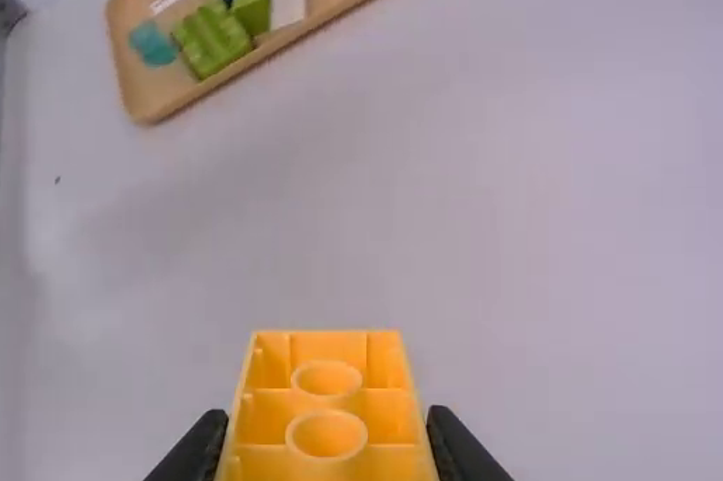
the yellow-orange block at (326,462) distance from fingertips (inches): 0.6
